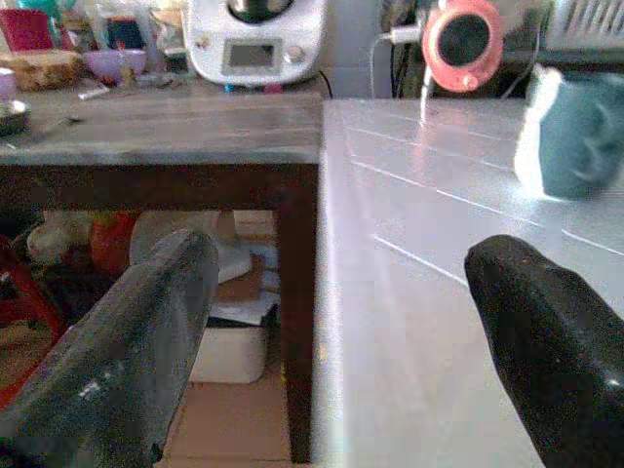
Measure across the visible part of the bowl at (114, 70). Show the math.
Real span: about 7.3 cm
Endpoints: (114, 50), (114, 82)
Span in the image = 82 - 50 = 32 px
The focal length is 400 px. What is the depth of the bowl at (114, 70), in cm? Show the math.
Distance = focal length * real span / span in the image = 400 * 7.3 / 32 = 91.2 cm
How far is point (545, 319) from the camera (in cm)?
7.0
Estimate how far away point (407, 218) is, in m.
0.301
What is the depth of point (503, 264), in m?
0.085
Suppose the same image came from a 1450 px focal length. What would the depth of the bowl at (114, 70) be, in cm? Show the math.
Distance = focal length * real span / span in the image = 1450 * 7.3 / 32 = 330.8 cm
